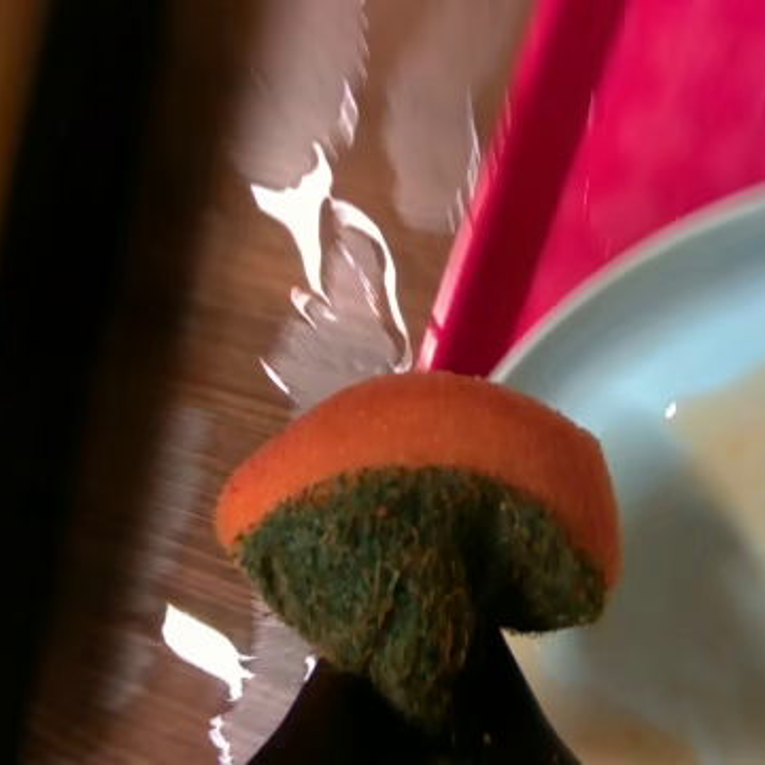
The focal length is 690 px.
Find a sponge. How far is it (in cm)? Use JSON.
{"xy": [417, 519], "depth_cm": 7.0}
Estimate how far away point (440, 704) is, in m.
0.06
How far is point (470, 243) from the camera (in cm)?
13.4
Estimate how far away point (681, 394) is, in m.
0.14
